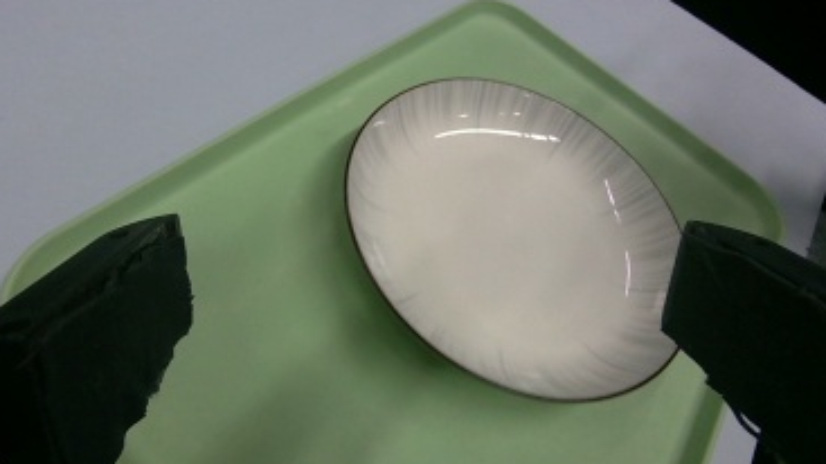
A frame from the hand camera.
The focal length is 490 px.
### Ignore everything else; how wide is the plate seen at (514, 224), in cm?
18.3 cm

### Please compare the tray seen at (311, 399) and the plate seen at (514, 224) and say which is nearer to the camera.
The tray

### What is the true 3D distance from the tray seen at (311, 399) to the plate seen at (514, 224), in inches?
5.6 in

